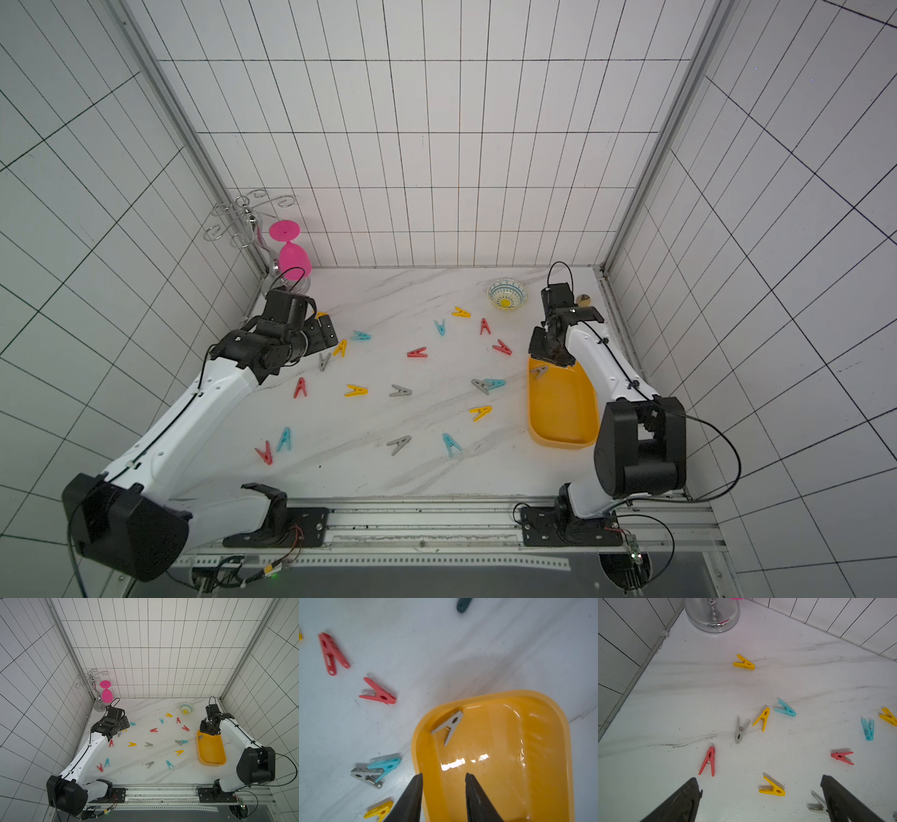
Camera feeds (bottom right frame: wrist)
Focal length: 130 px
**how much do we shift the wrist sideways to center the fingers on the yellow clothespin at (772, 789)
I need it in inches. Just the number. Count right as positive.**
1.4

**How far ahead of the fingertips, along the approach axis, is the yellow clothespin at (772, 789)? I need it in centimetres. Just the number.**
10.6

